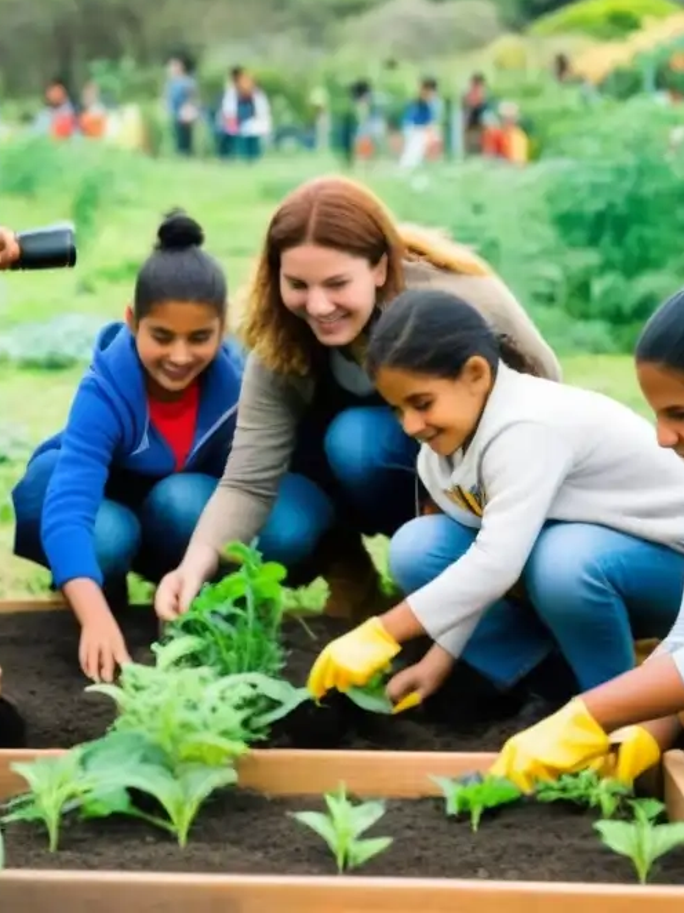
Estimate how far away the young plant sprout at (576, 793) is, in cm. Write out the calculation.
Edges: (539, 783), (624, 806)
Real size ≈ 13.4 cm
Size in the image = √((624 - 539)² + (806 - 783)²) = 88 px
Focal length ≈ 1820 px
Distance = focal length · real size / size in the image = 1820 · 13.4 / 88 = 277.1 cm
